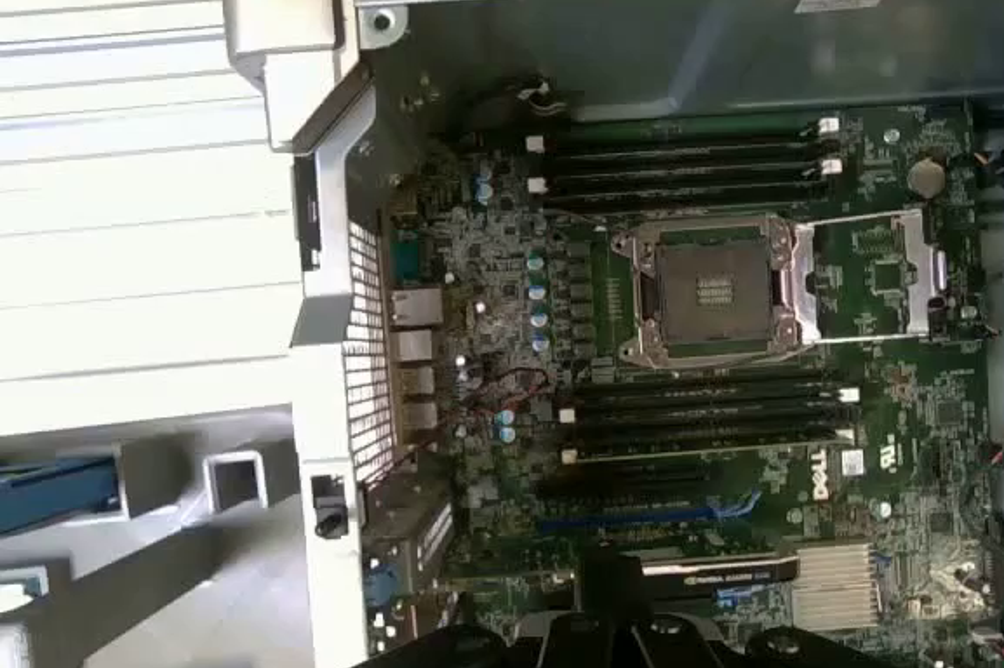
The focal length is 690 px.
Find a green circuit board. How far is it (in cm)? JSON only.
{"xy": [540, 289], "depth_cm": 34.6}
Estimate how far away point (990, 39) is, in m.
0.29
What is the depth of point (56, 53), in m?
0.37
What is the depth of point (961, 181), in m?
0.36
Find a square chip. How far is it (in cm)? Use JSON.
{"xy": [714, 289], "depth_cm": 35.4}
